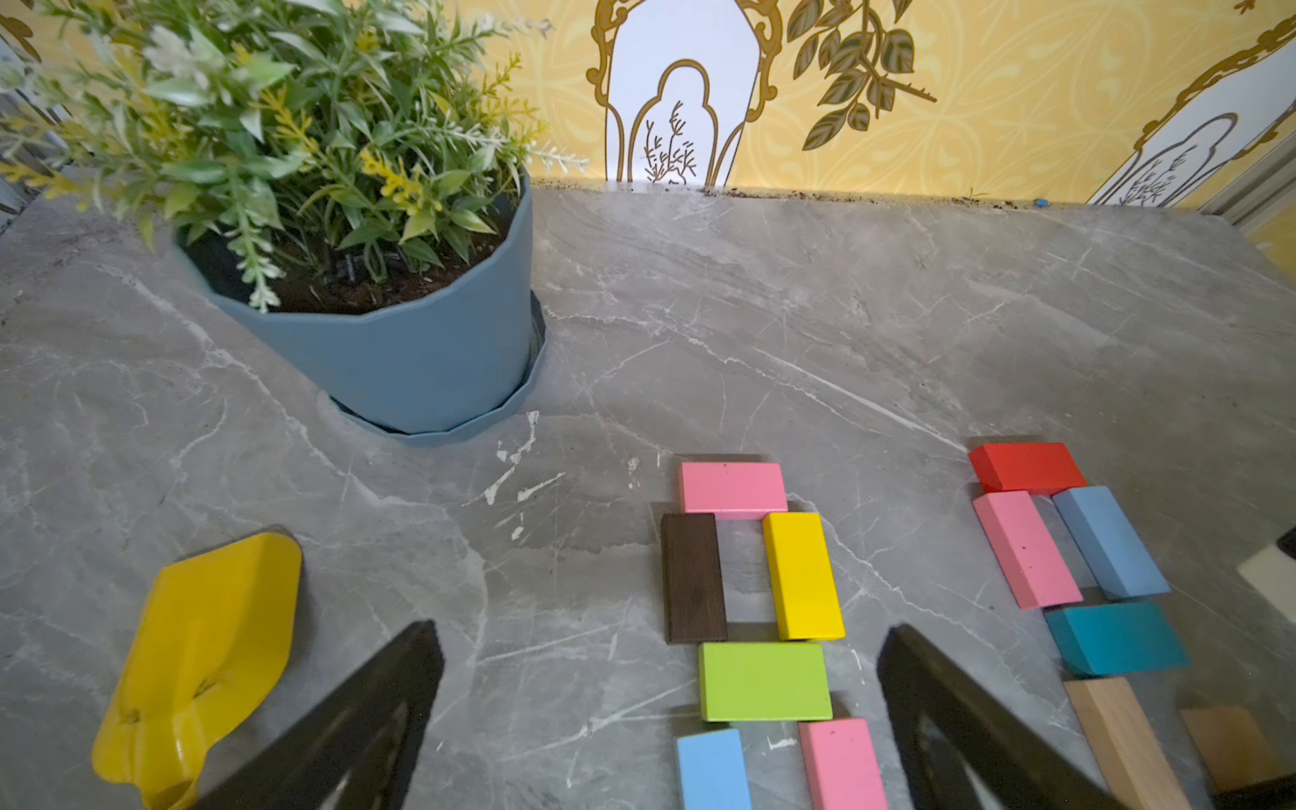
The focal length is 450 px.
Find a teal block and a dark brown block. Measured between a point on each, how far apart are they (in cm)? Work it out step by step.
Teal block: at (1114, 639), depth ≈ 24.2 cm
Dark brown block: at (690, 544), depth ≈ 24.2 cm
Gap in the image plane ≈ 23.2 cm
Depth gap = 24.2 - 24.2 = 0.0 cm
Straight-line distance = √(gap in the image plane² + depth gap²) = √(23.2² + 0.0²) = 23.2 cm
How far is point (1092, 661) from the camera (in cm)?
23.6
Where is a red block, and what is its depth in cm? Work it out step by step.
Position in the image: (1037, 468)
Edges: (974, 469), (1078, 469)
Apparent size = 1078 - 974 = 104 px
True size ≈ 6.6 cm
Depth = focal length × true size / apparent size = 450 × 6.6 / 104 = 28.6 cm
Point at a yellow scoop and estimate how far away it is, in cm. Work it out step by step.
Position in the image: (213, 636)
Edges: (134, 642), (269, 691)
Apparent size = √((269 - 134)² + (691 - 642)²) = 144 px
True size ≈ 6.3 cm
Depth = focal length × true size / apparent size = 450 × 6.3 / 144 = 19.7 cm
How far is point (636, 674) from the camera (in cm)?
22.2
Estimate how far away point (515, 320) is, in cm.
22.9
